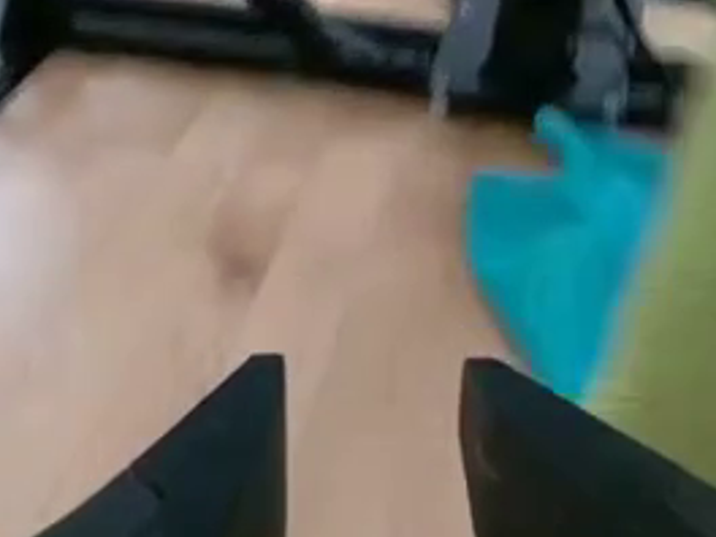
Depth-wise, which is further back, the surface at column 183, row 4 or the surface at column 522, row 237?
surface at column 183, row 4
Identify the one closer to the camera: the surface at column 345, row 242 or the surface at column 296, row 120.
surface at column 345, row 242
What's the depth to the surface at column 39, row 272, in cm? Digits only.
47.7
What's the distance to the surface at column 549, row 343 from the camera position, in cm? Digits only.
42.8
Depth of the surface at column 98, row 218 from the viewer, in cm? Digits only.
51.2
The surface at column 98, row 218 to the surface at column 39, row 272, how far, in cm? Digits only.
5.3
